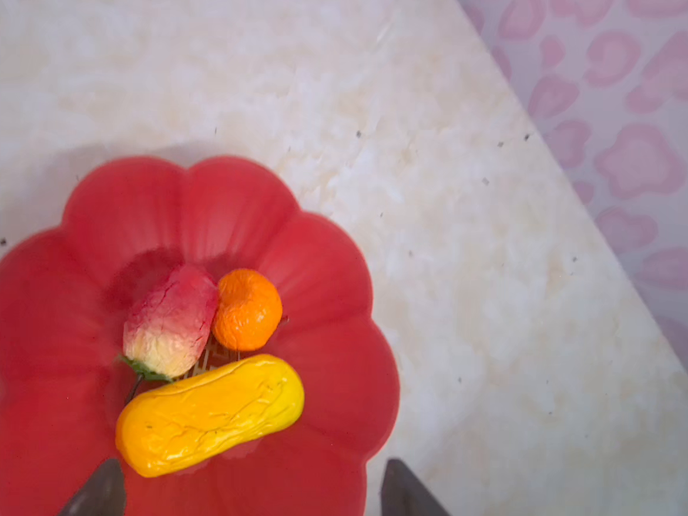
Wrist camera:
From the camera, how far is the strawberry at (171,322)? 21.8 centimeters
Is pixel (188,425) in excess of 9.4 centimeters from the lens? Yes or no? Yes
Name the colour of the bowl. The bowl is red.
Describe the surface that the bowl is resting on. A cream, marble-patterned surface
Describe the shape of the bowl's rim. The rim is scalloped, with rounded lobes like flower petals.
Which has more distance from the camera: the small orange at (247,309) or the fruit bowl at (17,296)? The small orange
